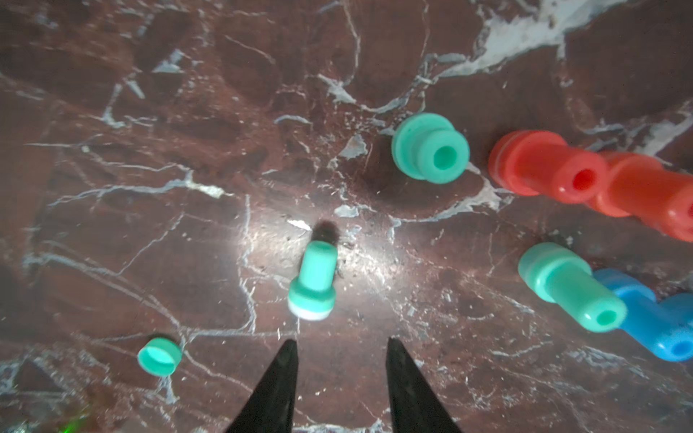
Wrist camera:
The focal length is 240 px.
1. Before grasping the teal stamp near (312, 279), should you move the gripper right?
No
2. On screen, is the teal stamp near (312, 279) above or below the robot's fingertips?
The teal stamp near (312, 279) appears above the robot's fingertips in the photo.
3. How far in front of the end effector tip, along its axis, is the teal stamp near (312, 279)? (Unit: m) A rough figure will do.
Around 0.04 meters to go.
